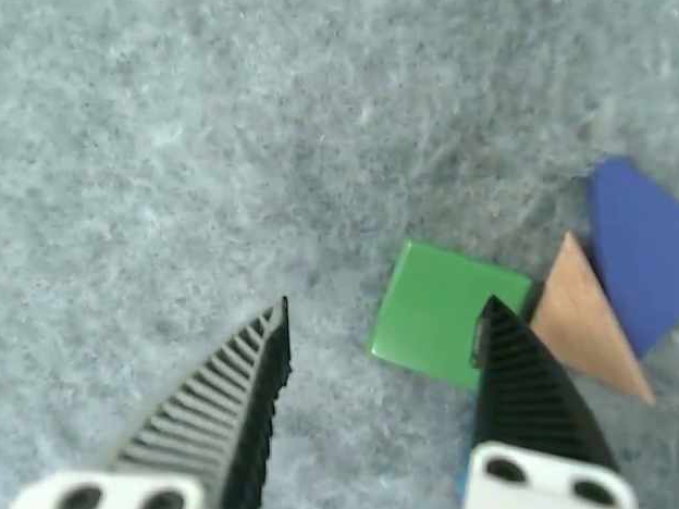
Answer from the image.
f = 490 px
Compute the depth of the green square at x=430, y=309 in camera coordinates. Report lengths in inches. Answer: About 4.8 inches.
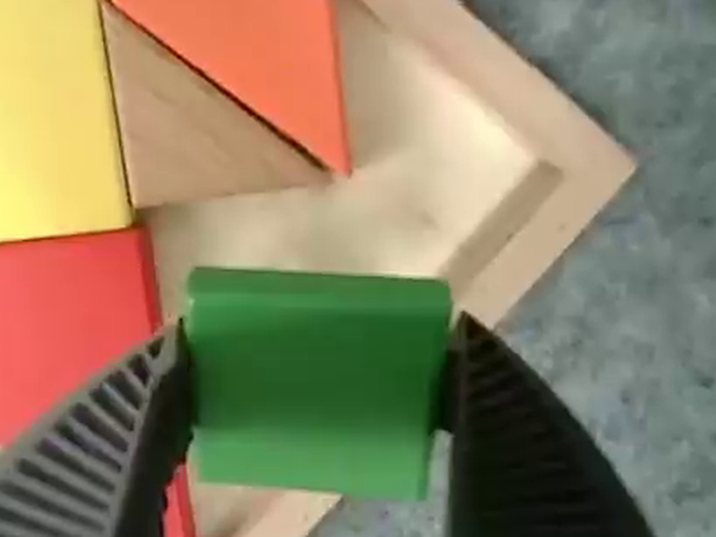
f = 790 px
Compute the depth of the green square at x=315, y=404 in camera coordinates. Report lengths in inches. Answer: About 4.5 inches.
